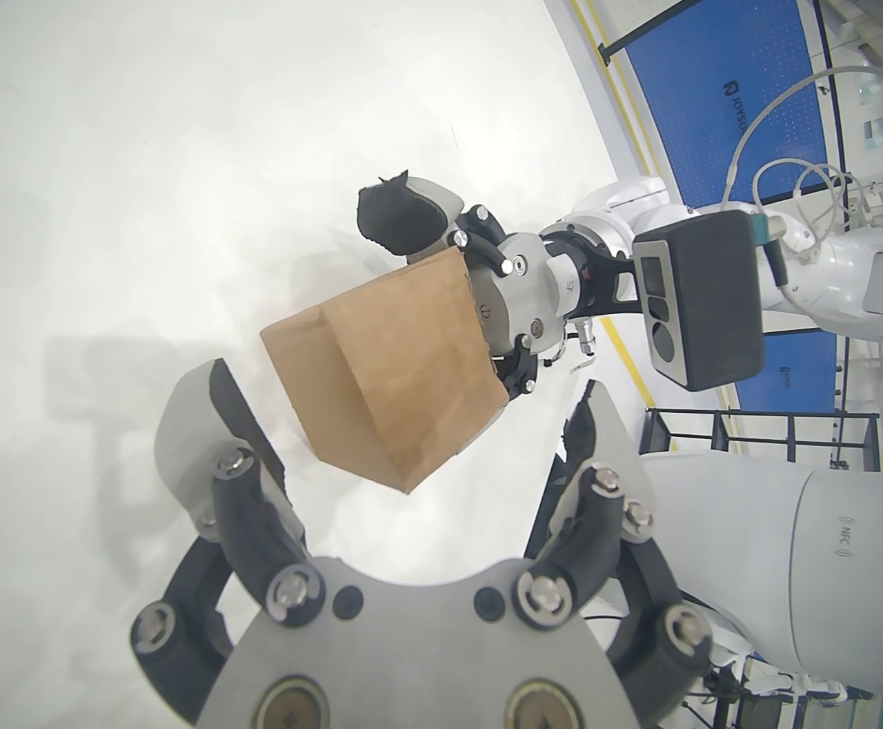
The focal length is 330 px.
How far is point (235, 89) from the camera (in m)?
0.17
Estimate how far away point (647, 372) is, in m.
2.21
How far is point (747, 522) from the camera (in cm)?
32.6
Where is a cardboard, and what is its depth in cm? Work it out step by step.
Location: (388, 375)
Edges: (357, 287), (437, 468)
Span in the image = √((437 − 357)² + (468 − 287)²) = 198 px
Actual span ≈ 8.0 cm
Depth = focal length × actual span ÷ span in the image = 330 × 8.0 ÷ 198 = 13.3 cm
